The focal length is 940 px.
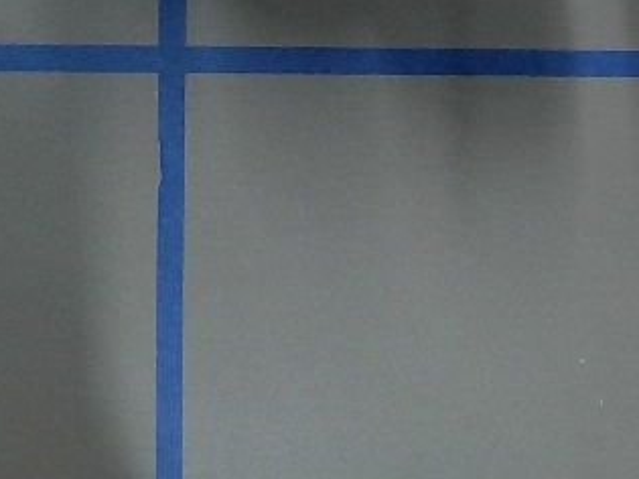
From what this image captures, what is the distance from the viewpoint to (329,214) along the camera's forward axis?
0.351 metres

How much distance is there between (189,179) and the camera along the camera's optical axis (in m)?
0.347

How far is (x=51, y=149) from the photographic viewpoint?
34.4 cm

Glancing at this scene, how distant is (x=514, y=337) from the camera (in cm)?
35.7

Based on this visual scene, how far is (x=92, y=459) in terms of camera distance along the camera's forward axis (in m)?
0.349

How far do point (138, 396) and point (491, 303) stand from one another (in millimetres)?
137

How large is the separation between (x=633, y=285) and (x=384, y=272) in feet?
0.310

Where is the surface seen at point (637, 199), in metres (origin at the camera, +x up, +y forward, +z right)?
(0.015, 0.357, 0.119)

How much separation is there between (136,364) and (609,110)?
0.201 meters

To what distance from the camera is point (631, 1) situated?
355 millimetres

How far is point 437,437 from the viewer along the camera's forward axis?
35.6 cm

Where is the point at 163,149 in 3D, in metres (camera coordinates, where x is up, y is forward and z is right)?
(0.033, 0.347, -0.058)

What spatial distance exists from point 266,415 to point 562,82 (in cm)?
16.7

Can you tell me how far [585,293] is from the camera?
14.08 inches

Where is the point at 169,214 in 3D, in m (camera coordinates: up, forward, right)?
(0.009, 0.348, -0.056)

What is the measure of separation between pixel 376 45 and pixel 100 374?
160mm

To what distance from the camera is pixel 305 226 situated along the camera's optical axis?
1.150ft

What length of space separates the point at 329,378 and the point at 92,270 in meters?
0.098
